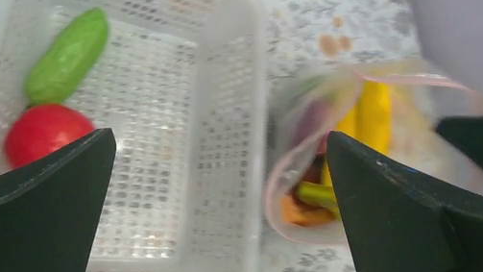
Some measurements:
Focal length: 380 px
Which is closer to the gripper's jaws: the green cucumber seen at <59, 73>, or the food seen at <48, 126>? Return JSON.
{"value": "food"}

